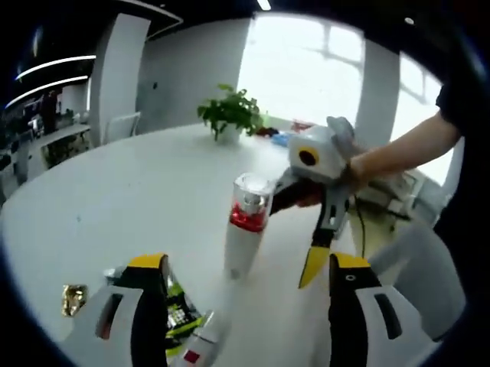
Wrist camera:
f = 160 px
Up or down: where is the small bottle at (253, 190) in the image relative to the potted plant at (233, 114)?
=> down
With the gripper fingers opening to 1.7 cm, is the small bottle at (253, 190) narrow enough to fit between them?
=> no
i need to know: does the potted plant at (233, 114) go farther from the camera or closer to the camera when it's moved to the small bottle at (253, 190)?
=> closer
